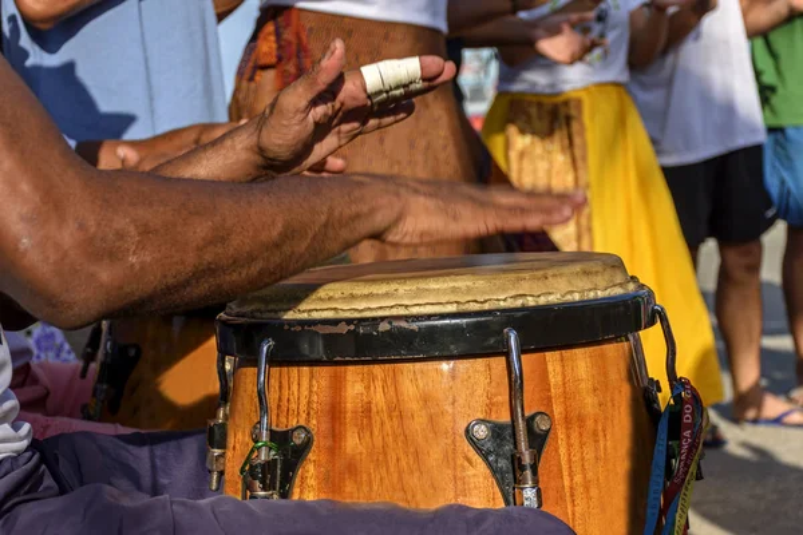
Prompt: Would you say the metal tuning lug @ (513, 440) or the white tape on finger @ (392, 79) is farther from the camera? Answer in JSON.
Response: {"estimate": "white tape on finger"}

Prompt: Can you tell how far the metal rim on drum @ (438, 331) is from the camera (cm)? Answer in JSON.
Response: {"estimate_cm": 122.0}

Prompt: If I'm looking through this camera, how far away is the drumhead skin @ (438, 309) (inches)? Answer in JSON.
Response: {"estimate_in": 48.5}

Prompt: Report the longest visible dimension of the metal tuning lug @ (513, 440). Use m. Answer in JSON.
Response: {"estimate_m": 0.120}

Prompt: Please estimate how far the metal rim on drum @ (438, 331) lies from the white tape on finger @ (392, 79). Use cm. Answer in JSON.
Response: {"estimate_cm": 27.3}

